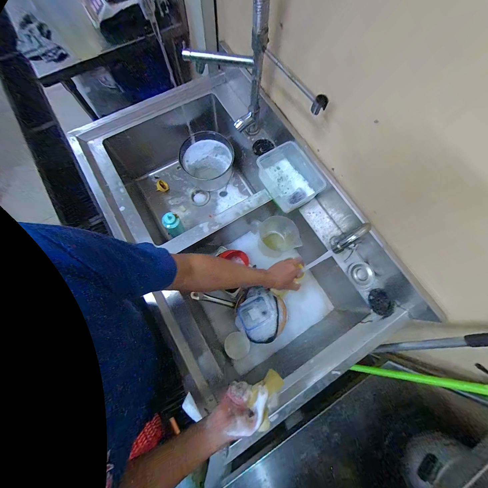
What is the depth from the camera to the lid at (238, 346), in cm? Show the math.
Edges: (237, 331), (237, 360)
Physical size parallel to the image plane ≈ 11.8 cm
Size in the image = 360 - 331 = 29 px
Focal length ≈ 210 px
Distance from the camera = focal length * physical size / size in the image = 210 * 11.8 / 29 = 85.4 cm
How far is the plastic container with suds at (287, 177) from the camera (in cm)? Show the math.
Edges: (271, 149), (307, 202)
Physical size parallel to the image plane ≈ 22.5 cm
Size in the image = sqrt((307 - 271)^2 + (202 - 149)^2) = 64 px
Distance from the camera = focal length * physical size / size in the image = 210 * 22.5 / 64 = 73.8 cm
